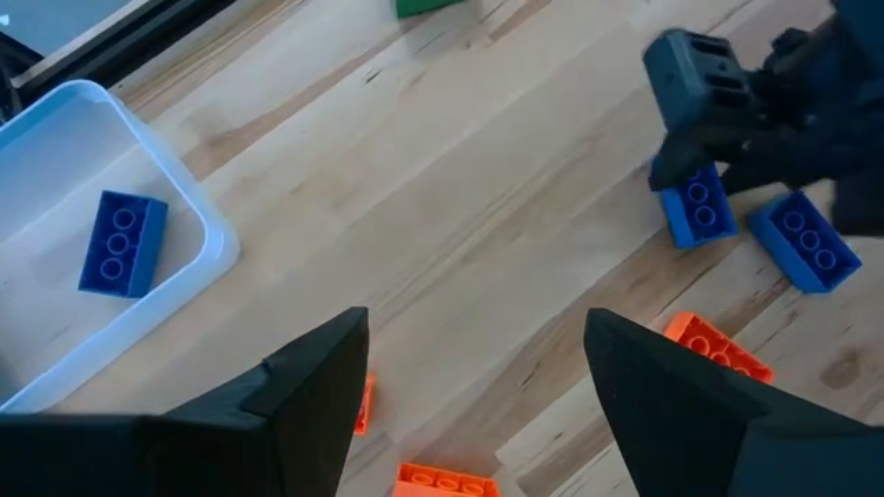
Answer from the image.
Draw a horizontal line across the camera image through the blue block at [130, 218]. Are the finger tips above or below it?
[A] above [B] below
[B]
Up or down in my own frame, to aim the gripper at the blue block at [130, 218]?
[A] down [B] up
[A]
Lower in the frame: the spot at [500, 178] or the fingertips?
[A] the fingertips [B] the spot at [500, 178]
[A]
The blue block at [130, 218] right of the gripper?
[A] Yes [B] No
[B]
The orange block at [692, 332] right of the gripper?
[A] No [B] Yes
[B]
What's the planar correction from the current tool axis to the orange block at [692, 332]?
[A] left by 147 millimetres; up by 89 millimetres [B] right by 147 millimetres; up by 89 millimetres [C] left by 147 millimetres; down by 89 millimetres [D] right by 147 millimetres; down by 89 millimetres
[D]
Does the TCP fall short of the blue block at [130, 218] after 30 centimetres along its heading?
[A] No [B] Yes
[A]
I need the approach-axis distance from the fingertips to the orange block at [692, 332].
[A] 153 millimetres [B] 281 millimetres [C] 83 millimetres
[A]
